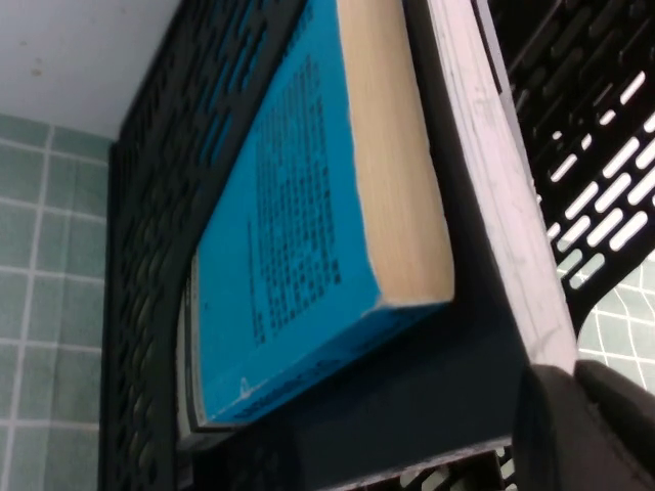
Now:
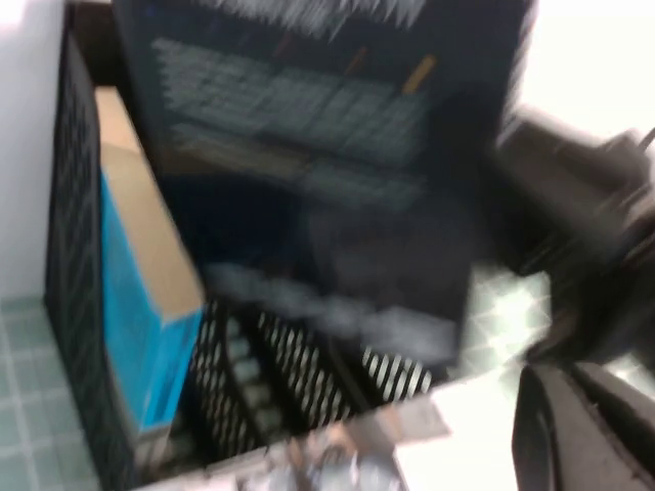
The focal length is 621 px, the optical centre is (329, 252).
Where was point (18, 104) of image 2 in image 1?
out of view
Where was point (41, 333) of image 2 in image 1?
[93, 191]
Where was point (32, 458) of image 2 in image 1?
[26, 353]
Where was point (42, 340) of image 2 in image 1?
[92, 203]
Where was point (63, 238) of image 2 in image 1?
[176, 77]
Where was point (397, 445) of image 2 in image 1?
out of view
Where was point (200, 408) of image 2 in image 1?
hidden
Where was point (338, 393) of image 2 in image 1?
hidden
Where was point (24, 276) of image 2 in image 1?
[97, 110]
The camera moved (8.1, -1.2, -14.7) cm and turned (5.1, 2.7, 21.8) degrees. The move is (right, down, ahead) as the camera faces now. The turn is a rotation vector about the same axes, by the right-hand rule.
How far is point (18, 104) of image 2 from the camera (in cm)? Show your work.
Match in image 1: out of view, so can't triangulate
Depth by eye ≈ 42.5 cm
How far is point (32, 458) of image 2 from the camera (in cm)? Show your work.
Match in image 1: (26, 353)
Lens distortion: small
Without the rotation = (26, 353) rotated by (-5.1, -2.7, -21.8) degrees = (54, 530)
Disparity in y = 530 − 458 = 72 px
Pixels from centre = 530 − 252 = 278 px
Depth = (focal length × move down − pixels from centre × move ahead) ÷ disparity = (621 × (-1.2) − 278 × (-14.7)) ÷ 72 = (-745.2 − (-4086.6)) ÷ 72 = 3341.4 ÷ 72 = 46.4 cm
